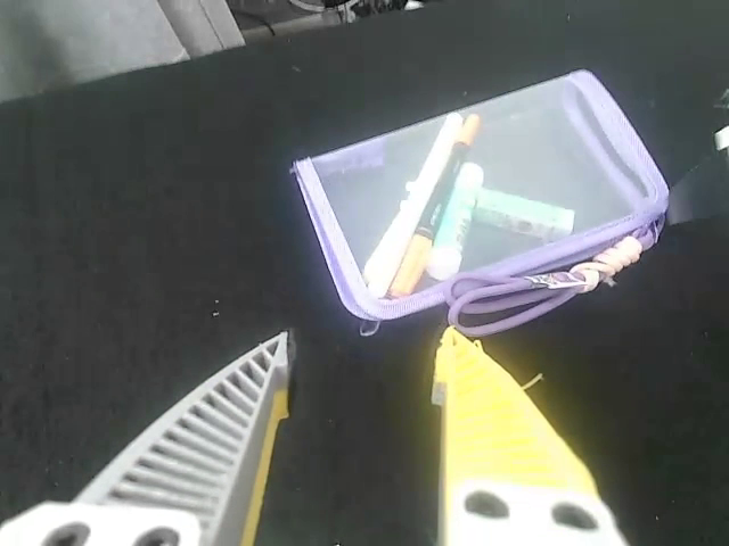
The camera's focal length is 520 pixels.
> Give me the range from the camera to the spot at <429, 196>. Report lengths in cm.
Close to 33.2 cm.
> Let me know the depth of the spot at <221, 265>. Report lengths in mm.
I'd say 322 mm.
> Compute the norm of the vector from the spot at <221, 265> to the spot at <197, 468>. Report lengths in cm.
Estimated: 24.5 cm.
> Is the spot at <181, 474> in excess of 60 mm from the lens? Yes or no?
Yes.
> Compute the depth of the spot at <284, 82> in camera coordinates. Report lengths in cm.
About 39.8 cm from the camera.
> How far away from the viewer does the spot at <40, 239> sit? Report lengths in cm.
Close to 33.7 cm.
